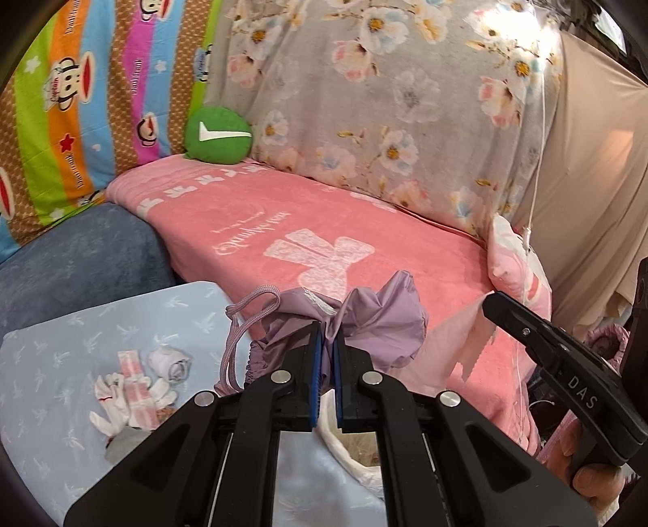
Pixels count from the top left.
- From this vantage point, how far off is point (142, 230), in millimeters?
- 611 mm.
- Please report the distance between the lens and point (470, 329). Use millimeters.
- 156 mm.
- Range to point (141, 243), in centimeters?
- 59.7 cm.
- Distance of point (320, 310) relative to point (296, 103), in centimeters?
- 106.4 cm.
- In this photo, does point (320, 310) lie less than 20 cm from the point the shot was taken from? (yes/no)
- Yes.
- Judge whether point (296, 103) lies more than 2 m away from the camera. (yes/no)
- No.
